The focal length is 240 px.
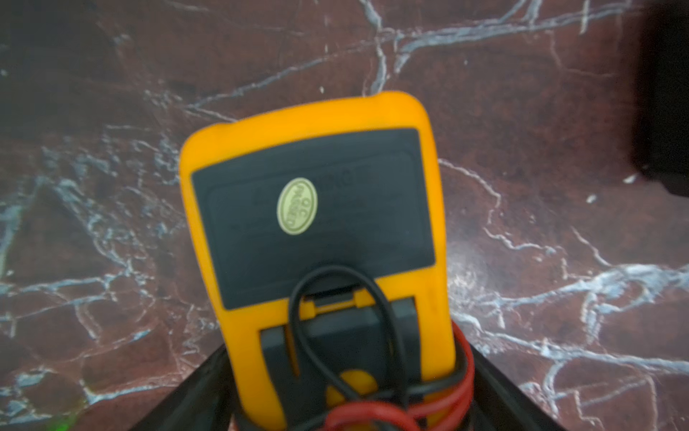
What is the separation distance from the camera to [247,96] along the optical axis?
0.087 meters

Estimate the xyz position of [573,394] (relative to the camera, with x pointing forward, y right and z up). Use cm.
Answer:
(11.7, 11.2, -8.2)

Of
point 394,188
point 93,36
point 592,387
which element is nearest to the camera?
point 394,188

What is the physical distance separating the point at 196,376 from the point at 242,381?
0.072 feet

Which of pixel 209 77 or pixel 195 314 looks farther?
pixel 195 314

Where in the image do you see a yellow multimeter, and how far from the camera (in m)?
(317, 223), 0.060 m

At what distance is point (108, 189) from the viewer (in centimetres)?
9.5

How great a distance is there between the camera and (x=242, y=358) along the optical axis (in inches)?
2.51

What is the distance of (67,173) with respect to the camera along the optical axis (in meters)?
0.093

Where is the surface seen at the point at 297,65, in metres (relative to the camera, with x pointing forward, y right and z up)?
(0.085, -0.016, 0.049)

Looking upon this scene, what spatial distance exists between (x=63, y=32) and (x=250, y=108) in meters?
0.066

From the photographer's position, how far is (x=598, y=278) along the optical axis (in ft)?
0.341

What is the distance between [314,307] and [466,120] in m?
0.081

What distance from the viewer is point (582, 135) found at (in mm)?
91

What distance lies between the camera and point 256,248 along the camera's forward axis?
0.198 ft

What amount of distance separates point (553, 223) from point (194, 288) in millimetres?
153

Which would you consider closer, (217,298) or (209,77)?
(217,298)

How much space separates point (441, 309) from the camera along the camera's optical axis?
65mm
